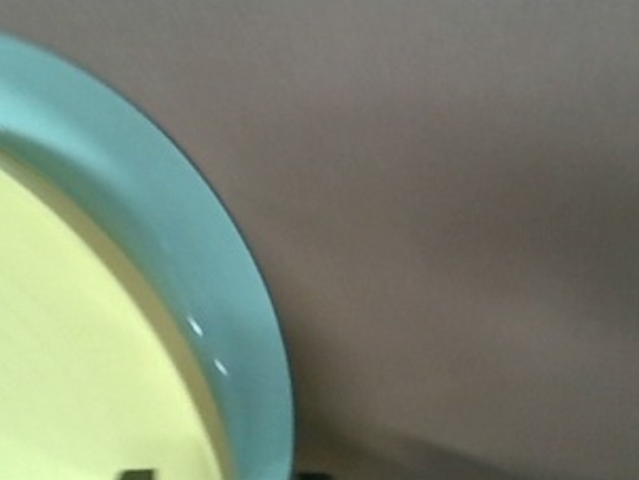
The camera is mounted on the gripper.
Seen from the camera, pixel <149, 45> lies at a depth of 184 mm.
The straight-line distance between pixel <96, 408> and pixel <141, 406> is 12 mm.
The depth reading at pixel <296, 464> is 204 mm.
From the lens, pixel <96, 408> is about 179 mm away.
